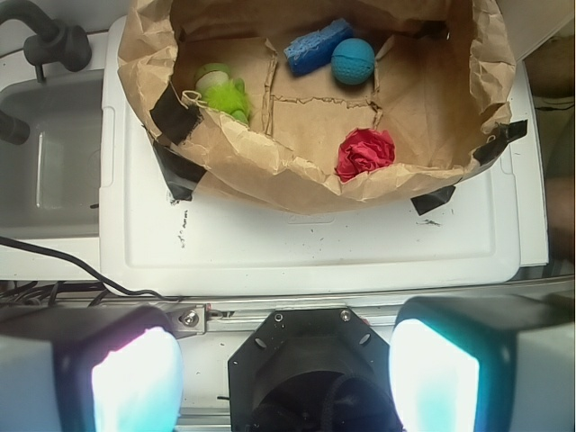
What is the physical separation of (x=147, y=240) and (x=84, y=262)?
76 mm

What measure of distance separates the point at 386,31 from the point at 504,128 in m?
0.15

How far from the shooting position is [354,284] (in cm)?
27.7

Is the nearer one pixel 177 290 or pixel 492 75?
pixel 492 75

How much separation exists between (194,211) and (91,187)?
0.509 feet

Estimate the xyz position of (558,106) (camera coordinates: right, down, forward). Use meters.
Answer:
(0.313, -0.125, 0.288)

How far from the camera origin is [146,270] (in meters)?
0.28

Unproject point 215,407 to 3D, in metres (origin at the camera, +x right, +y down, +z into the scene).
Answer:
(-0.056, 0.180, 0.277)

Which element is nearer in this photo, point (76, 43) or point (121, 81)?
point (121, 81)

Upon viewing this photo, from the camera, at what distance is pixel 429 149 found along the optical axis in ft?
0.91

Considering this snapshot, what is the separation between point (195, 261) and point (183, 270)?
15mm

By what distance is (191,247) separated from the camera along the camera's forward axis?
0.933 ft

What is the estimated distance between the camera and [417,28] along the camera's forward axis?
25.9 cm

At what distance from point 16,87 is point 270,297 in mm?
385

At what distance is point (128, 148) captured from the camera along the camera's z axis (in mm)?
293

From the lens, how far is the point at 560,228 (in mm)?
278

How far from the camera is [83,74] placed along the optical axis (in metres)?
0.32

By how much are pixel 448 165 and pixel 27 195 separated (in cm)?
46.3

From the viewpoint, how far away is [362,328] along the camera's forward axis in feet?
0.80

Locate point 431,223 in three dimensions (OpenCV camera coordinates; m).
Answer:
(0.153, 0.003, 0.282)

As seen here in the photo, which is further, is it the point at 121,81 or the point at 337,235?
the point at 337,235
